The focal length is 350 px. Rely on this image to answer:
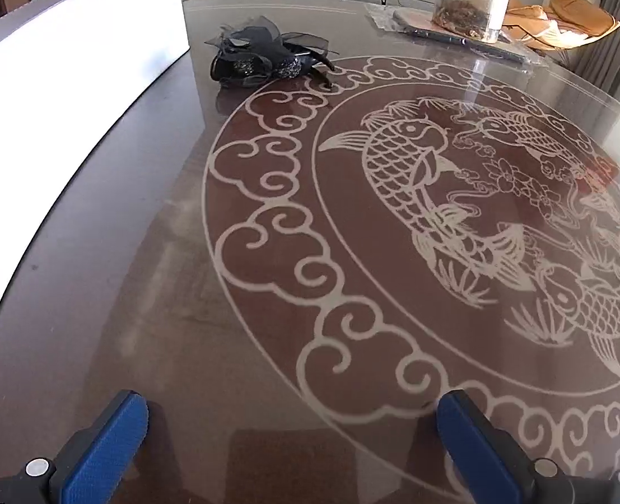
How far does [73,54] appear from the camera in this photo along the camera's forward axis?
0.456 ft

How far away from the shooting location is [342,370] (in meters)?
0.118

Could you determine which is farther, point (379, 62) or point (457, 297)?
point (379, 62)

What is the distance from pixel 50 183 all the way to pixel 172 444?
0.510ft

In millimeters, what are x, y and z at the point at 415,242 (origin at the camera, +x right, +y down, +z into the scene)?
(48, -5, 151)

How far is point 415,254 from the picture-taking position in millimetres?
147

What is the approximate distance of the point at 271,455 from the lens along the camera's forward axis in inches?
3.92

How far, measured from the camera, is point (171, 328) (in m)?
0.123

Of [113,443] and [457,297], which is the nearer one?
[113,443]

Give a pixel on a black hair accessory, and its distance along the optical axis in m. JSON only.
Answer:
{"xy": [262, 55], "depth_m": 0.198}

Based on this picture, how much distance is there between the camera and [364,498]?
92 mm

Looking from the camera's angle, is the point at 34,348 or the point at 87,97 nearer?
the point at 34,348

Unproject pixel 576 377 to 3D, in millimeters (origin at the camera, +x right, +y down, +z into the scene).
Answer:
(124, 52, 116)

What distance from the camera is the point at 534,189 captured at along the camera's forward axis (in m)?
0.182

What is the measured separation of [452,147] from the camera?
19.5cm

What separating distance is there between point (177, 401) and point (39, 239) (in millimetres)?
123

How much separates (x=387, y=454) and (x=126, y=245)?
0.462 feet

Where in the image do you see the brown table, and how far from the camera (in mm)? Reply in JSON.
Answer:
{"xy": [242, 333], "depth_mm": 124}

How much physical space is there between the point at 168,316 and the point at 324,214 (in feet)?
0.266
